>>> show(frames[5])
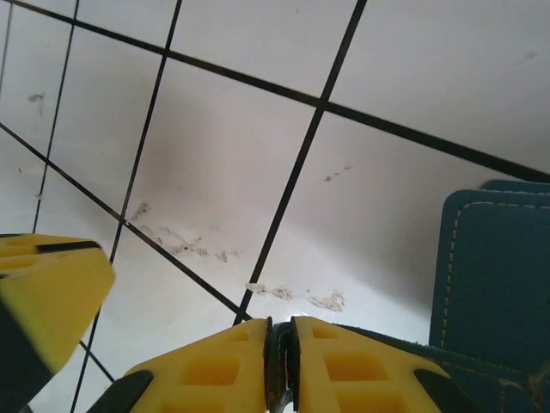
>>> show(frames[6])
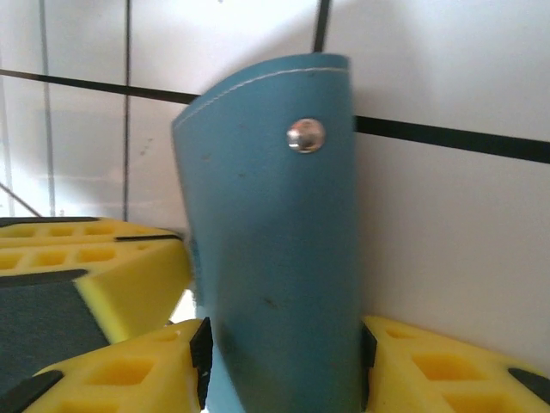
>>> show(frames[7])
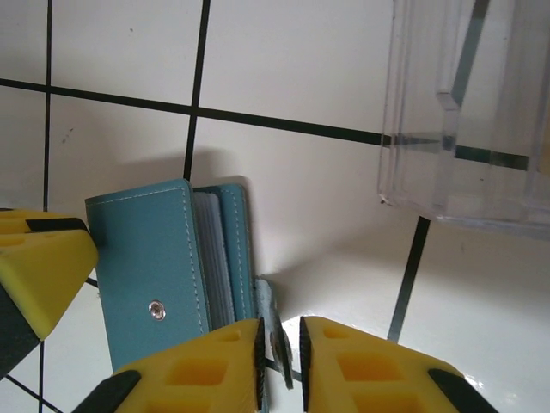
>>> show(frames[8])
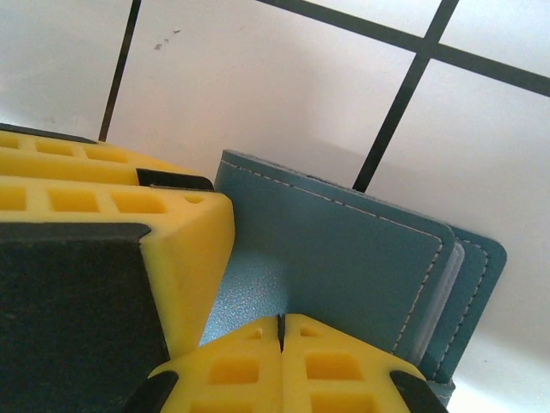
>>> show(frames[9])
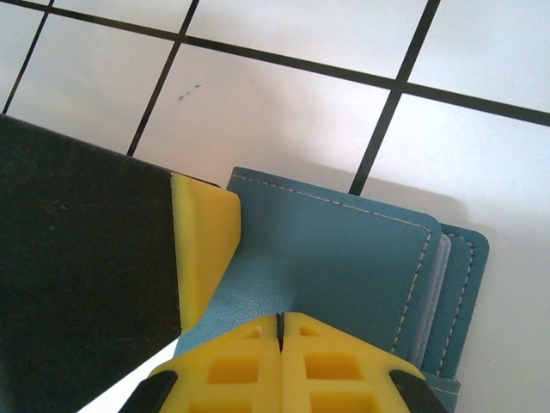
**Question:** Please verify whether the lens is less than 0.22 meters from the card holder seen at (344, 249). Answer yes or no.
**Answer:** Yes.

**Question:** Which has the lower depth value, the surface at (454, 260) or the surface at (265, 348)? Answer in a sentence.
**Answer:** The surface at (265, 348) is closer to the camera.

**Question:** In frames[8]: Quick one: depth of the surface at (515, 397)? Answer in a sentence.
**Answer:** I'd say 0.093 meters.

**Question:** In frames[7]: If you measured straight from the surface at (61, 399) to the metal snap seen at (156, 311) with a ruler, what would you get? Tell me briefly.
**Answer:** approx 0.139 meters

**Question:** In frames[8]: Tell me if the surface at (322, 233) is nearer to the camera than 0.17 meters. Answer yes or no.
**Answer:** Yes.

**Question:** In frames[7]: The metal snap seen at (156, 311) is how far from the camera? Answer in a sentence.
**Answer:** It's roughly 0.143 meters from the lens.

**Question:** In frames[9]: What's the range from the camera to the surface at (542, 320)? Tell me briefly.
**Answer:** Somewhere near 0.091 meters.

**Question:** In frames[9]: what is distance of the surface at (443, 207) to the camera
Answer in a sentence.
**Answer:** The camera is 0.104 meters from the surface at (443, 207).

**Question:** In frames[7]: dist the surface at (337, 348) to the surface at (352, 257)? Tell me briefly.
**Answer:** Roughly 0.058 meters in a straight line.

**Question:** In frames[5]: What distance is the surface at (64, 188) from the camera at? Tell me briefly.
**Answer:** Estimated at 0.242 meters.

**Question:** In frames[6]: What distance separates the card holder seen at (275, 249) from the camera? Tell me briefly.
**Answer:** Maybe 0.073 meters.

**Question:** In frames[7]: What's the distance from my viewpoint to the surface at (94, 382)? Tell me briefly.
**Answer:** About 0.200 meters.

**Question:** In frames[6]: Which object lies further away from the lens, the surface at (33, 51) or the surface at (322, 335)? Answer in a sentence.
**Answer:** The surface at (33, 51) is deeper.

